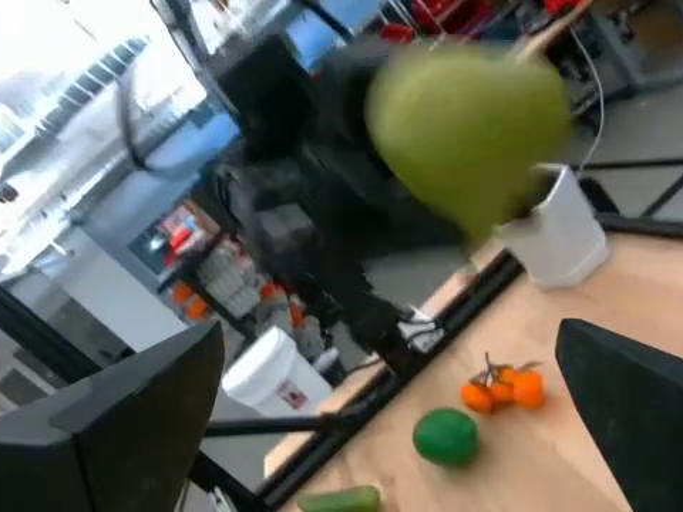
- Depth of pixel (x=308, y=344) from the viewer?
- The camera is 310.2 centimeters from pixel (x=308, y=344).
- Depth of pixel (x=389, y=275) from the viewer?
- The camera is 379.6 centimeters from pixel (x=389, y=275).
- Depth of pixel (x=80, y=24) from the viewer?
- The camera is 325.3 centimeters from pixel (x=80, y=24).
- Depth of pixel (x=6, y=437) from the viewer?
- The camera is 5.6 centimeters from pixel (x=6, y=437).
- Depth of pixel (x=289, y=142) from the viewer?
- The camera is 31.5 centimeters from pixel (x=289, y=142).
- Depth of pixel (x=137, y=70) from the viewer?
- The camera is 381.4 centimeters from pixel (x=137, y=70).
